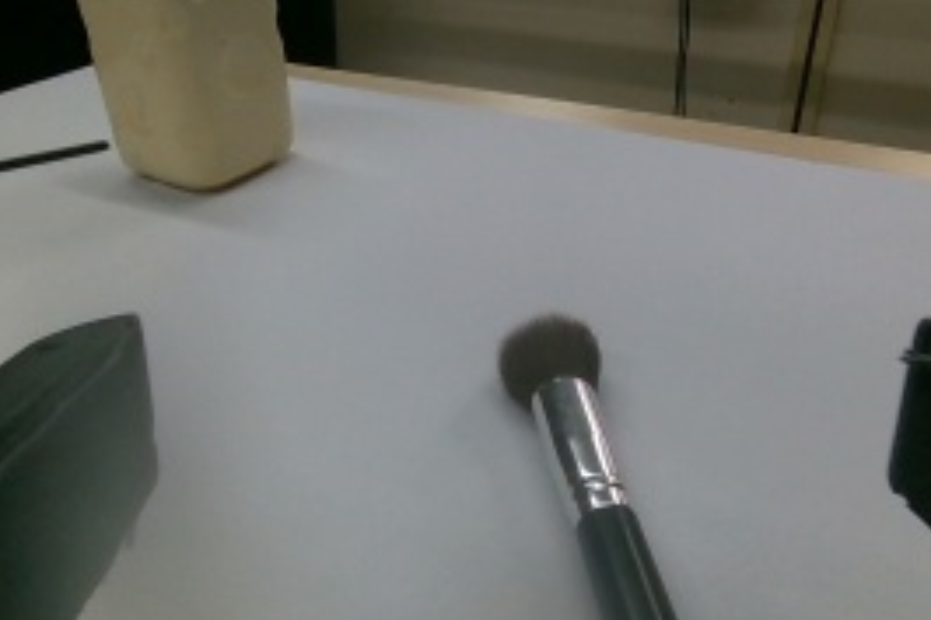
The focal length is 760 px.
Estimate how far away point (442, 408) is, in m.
0.257
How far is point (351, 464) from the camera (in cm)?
23.6
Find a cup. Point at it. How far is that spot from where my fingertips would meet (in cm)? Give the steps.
Where the fingertips would meet: at (510, 334), depth ≈ 11.2 cm
Cup: at (180, 12), depth ≈ 36.8 cm
Forward = object depth − fingertip depth = 36.8 − 11.2 = 25.6 cm
Right of the fingertips ≈ -14.0 cm
Down from the fingertips ≈ -14.1 cm
Total distance = √(forward² + right² + down²) = √(25.6² + (-14.0)² + (-14.1)²) = 32.4 cm
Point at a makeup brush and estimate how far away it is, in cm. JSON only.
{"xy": [551, 352], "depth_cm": 24.4}
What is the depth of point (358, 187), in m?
0.418
